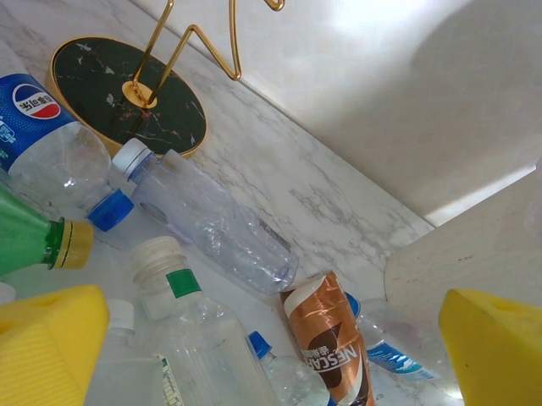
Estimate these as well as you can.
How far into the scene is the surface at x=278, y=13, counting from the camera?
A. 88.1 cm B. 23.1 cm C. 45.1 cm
C. 45.1 cm

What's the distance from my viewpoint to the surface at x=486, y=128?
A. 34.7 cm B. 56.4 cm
B. 56.4 cm

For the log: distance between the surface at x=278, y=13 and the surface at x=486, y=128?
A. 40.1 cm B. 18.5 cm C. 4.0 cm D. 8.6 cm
A. 40.1 cm

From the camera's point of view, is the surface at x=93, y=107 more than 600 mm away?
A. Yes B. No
B. No

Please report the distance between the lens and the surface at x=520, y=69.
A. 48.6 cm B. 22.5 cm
A. 48.6 cm

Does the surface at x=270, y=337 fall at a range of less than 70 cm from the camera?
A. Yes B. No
A. Yes

